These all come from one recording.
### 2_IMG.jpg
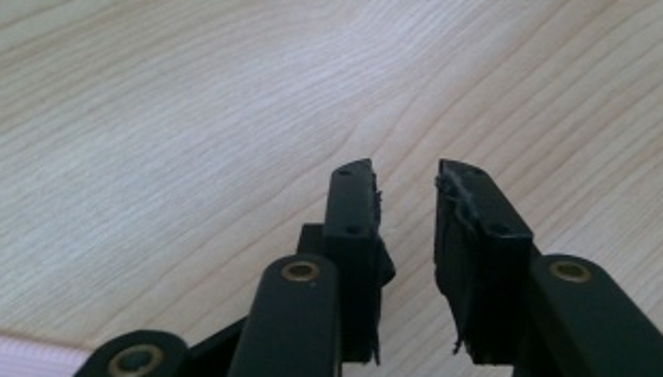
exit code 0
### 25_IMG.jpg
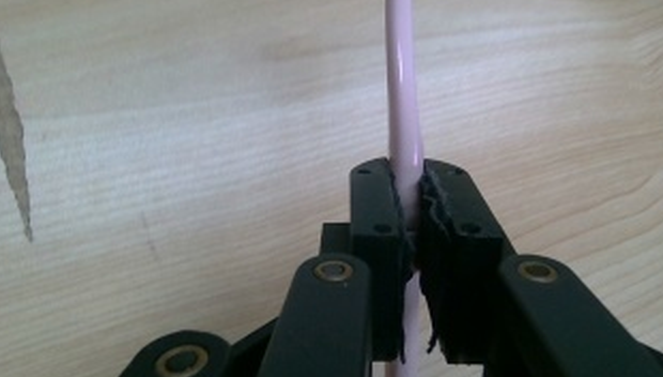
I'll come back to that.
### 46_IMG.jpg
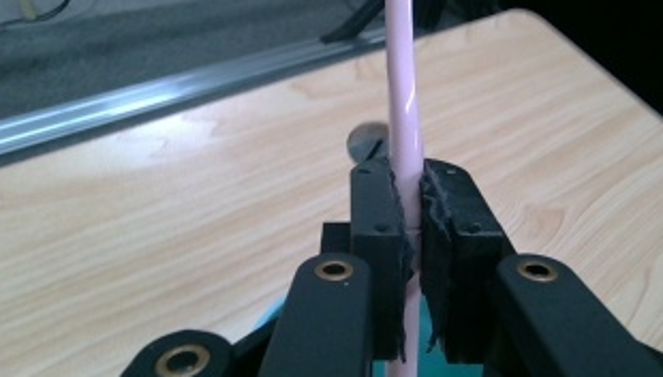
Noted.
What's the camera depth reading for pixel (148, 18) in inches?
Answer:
53.0 inches
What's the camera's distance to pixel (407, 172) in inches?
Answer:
3.8 inches
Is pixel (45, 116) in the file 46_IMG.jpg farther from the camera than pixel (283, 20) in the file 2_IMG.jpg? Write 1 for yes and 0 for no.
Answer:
1
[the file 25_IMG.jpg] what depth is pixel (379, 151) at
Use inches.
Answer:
7.0 inches
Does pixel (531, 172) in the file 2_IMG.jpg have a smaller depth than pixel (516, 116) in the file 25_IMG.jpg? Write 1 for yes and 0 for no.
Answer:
1
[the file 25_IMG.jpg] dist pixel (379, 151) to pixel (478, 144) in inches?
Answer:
1.6 inches
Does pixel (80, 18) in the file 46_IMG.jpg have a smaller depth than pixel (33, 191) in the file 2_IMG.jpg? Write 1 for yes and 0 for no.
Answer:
0
